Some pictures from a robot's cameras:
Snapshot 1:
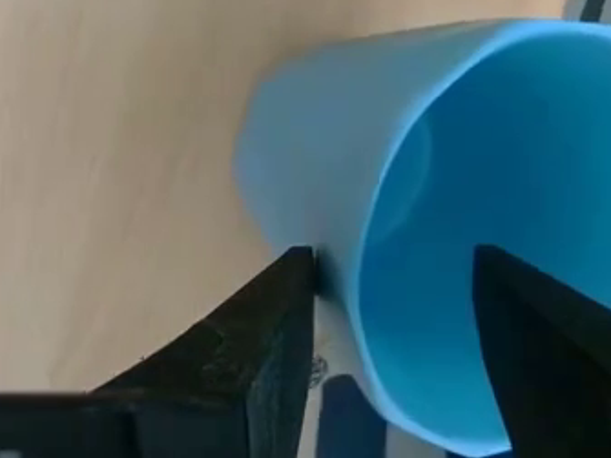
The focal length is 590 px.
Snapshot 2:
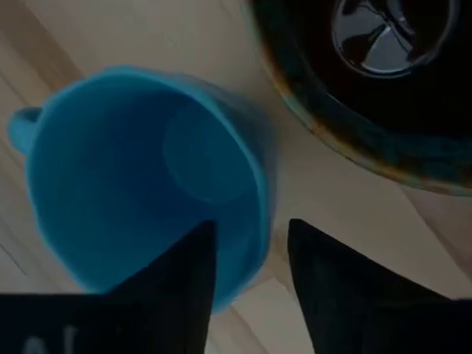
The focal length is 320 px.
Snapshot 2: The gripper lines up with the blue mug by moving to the left.
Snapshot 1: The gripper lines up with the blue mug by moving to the right.
